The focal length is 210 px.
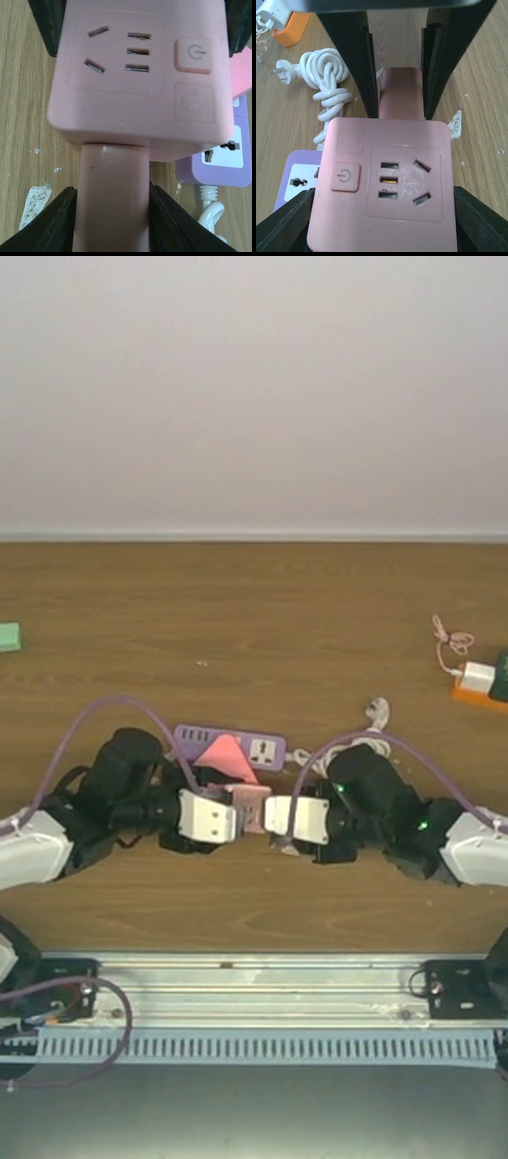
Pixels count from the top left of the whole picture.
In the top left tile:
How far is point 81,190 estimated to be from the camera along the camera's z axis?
72 millimetres

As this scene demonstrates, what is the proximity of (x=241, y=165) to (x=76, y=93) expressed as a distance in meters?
0.148

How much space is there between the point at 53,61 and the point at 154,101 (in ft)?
0.357

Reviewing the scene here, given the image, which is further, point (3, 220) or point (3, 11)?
point (3, 11)

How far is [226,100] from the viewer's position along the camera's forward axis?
0.067 m

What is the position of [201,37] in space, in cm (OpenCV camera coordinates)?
(2.6, -3.0, 7.1)

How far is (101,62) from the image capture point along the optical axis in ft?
0.217

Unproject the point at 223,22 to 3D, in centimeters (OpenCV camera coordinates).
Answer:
(3.4, -3.6, 7.4)

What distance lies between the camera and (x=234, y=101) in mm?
171

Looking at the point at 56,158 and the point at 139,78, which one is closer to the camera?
the point at 139,78

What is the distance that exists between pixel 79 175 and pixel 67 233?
0.073ft

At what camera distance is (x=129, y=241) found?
7.0 centimetres

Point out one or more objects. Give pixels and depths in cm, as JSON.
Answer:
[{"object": "pink socket", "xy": [139, 78], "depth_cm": 6.6}]

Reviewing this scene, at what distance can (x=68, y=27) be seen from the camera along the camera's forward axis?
0.068m

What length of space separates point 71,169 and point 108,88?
3.52 inches

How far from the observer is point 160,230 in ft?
0.241

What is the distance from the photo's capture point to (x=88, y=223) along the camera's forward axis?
70mm

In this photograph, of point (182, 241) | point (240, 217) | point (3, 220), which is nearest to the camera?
point (182, 241)
